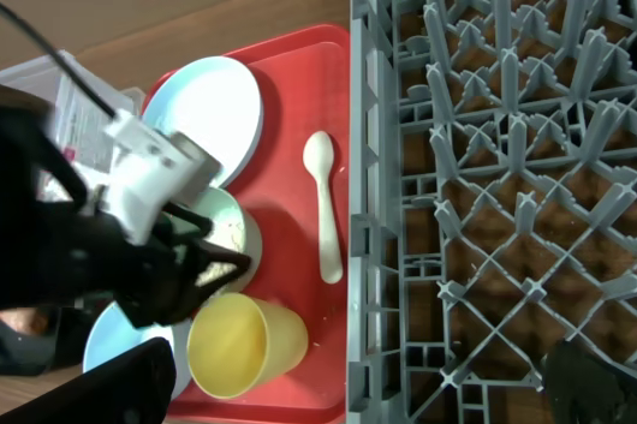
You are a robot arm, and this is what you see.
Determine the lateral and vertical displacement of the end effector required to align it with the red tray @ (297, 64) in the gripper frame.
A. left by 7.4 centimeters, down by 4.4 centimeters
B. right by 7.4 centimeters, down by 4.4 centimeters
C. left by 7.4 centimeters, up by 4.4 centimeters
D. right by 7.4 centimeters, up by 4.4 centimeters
C. left by 7.4 centimeters, up by 4.4 centimeters
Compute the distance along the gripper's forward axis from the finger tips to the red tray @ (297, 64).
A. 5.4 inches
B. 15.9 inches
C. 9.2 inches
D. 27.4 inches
B. 15.9 inches
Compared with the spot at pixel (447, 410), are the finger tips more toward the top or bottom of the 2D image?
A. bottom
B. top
B. top
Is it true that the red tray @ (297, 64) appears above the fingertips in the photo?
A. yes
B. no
A. yes
